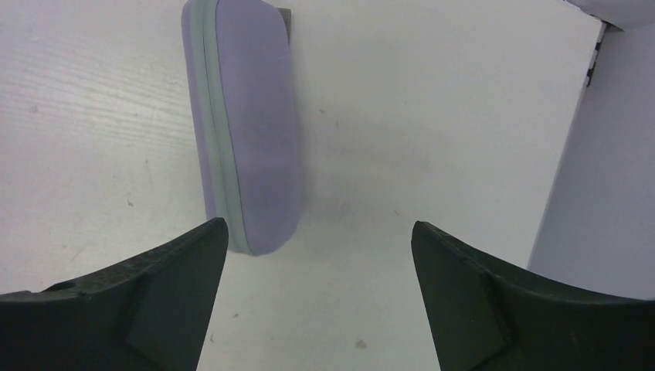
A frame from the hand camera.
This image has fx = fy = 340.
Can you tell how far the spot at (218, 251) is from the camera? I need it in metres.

Approximately 0.137 m.

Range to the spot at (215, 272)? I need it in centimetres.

It's 13.3 cm away.

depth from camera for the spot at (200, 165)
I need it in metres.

About 0.254 m from the camera.

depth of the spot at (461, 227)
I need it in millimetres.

I'd say 347 mm.

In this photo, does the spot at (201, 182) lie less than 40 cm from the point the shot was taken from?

yes

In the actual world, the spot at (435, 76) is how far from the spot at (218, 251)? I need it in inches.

~10.3 in

